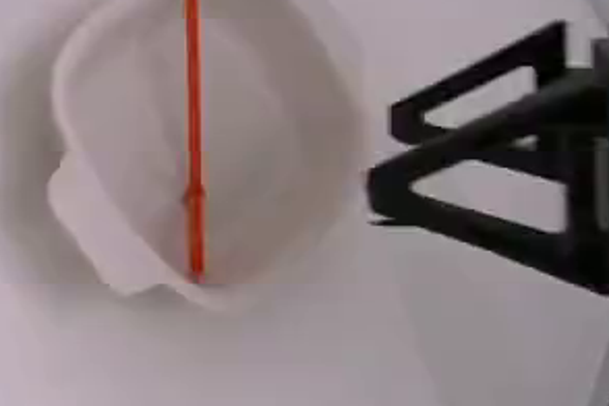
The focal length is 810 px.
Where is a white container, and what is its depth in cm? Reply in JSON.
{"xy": [280, 104], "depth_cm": 46.2}
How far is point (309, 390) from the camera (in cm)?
42.0
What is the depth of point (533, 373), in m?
0.561
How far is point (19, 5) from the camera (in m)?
0.371
